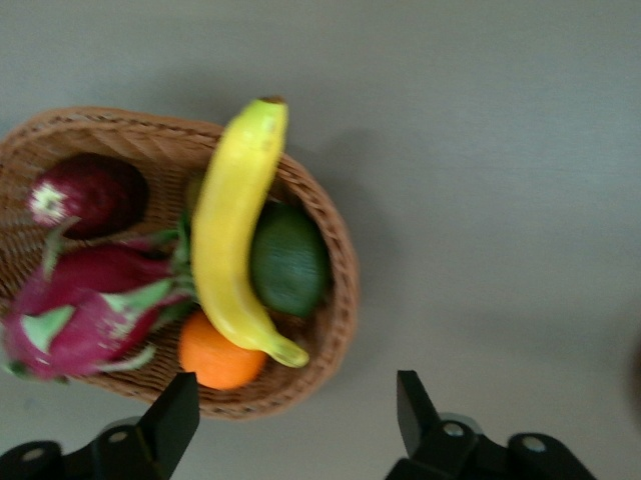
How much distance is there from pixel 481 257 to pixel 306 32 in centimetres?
24.2

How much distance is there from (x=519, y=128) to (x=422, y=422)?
27.5 centimetres

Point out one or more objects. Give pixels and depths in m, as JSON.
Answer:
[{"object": "banana", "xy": [232, 233], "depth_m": 0.274}]

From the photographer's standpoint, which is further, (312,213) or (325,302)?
(325,302)

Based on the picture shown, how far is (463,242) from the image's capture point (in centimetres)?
33.4

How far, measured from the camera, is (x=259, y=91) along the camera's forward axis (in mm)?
340

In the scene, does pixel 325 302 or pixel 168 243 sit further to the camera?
pixel 168 243

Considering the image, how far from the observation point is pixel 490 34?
301 mm

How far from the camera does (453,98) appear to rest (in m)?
0.314

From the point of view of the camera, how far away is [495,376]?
35.2 centimetres

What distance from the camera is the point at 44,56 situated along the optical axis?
369mm

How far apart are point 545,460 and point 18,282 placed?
1.443 feet

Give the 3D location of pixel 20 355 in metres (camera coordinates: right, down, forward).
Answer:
(-0.236, 0.089, 0.299)

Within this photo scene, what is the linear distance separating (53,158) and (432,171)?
336 mm

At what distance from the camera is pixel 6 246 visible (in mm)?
363

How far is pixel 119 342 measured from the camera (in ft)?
0.972

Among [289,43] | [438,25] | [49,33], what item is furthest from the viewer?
[49,33]

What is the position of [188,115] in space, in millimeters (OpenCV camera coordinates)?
(-123, -116, 355)
